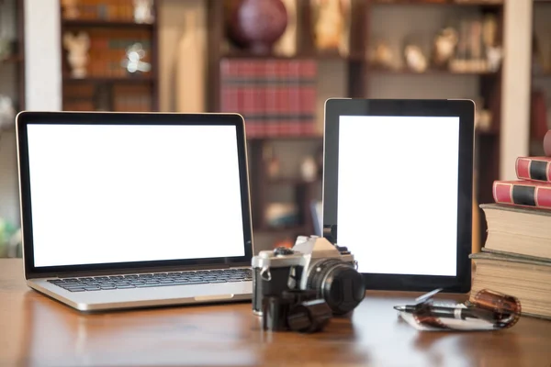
Q1. Tell me the distance between the camera lens seen at (337, 284) and the laptop seen at (134, 207).
A. 0.23 metres B. 0.33 metres
A1. B. 0.33 metres

Q2. How far does the vintage film camera lie from the point of view of this shot?
A. 5.50 metres B. 2.82 metres C. 1.45 metres
A2. C. 1.45 metres

Q3. What's the distance to the laptop from the camera position?
A. 1.63 metres B. 0.91 metres
A3. A. 1.63 metres

Q4. How far is the laptop keyboard from where the picture was taken?
A. 2.74 metres B. 1.59 metres C. 0.92 metres
A4. B. 1.59 metres

Q5. Range to the camera lens?
A. 0.73 metres B. 1.44 metres
A5. B. 1.44 metres

Q6. Give me the direct distance from the tablet seen at (400, 190) to the vintage film camera seen at (307, 277).
A. 0.37 metres B. 0.23 metres
A6. B. 0.23 metres

Q7. What's the depth to the tablet?
A. 1.61 metres B. 2.85 metres
A7. A. 1.61 metres

Q8. Give me the range from the camera to point (422, 245).
A. 0.77 metres B. 0.54 metres C. 1.11 metres D. 1.60 metres
A8. D. 1.60 metres

